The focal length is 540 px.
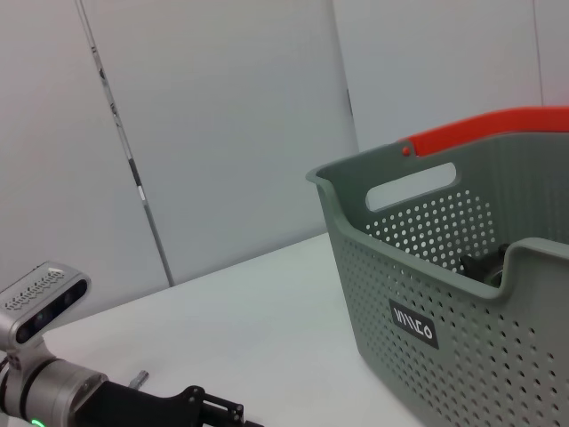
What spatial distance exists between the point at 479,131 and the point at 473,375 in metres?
0.317

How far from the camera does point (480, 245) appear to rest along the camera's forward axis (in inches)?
23.62

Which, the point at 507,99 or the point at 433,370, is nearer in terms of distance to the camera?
the point at 433,370

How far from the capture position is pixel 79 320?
83.5 centimetres

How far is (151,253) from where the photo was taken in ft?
2.864

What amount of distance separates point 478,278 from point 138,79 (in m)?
0.554

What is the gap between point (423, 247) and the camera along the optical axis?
0.585 metres

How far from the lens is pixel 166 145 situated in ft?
2.757

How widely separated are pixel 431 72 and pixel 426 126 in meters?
0.077

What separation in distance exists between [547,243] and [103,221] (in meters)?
0.717

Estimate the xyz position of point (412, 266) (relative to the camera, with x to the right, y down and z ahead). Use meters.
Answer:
(0.079, 0.033, 0.345)

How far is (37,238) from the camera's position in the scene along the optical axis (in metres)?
0.813

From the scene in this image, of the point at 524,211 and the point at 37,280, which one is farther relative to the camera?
the point at 524,211

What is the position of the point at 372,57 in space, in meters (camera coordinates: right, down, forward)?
(0.125, -0.239, 0.820)

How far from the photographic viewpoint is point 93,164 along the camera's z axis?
812 mm

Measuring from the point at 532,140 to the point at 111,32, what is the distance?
0.581 meters

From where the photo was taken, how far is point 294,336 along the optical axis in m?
0.631

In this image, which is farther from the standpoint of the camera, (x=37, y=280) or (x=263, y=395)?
(x=263, y=395)

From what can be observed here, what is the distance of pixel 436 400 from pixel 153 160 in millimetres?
591

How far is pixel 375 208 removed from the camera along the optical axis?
0.958 m

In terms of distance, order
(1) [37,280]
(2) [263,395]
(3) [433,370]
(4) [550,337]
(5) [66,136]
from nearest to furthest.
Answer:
(4) [550,337]
(3) [433,370]
(1) [37,280]
(2) [263,395]
(5) [66,136]

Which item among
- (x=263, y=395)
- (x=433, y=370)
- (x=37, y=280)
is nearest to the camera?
(x=433, y=370)

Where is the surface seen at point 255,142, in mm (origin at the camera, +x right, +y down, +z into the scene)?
(-56, -119, 886)
